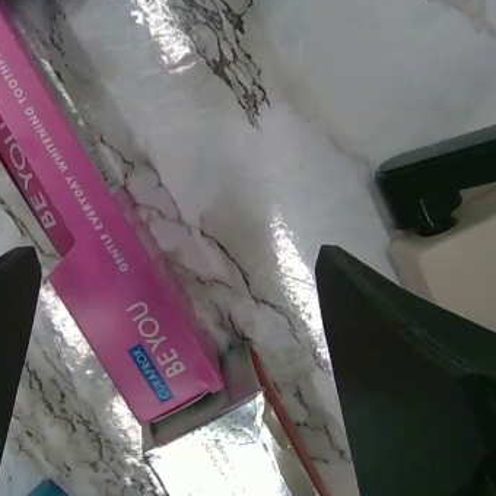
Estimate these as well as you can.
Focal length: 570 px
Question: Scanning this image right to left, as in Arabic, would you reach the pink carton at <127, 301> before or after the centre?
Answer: After.

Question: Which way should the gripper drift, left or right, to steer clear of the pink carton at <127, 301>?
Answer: Right.

